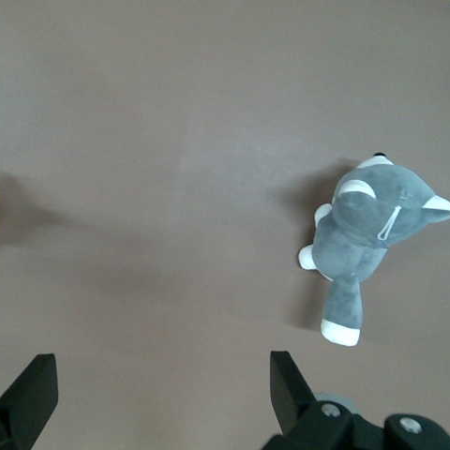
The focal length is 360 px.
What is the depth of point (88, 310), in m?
0.628
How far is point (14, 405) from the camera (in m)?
0.114
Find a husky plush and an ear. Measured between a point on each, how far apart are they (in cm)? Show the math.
Husky plush: at (382, 203), depth ≈ 44.2 cm
Ear: at (439, 210), depth ≈ 43.6 cm
Difference in the image plane ≈ 6.6 cm
Depth difference = 44.2 - 43.6 = 0.6 cm
Total distance = sqrt(difference in the image plane^2 + depth difference^2) = sqrt(6.6^2 + 0.6^2) = 6.6 cm
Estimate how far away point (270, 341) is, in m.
0.624
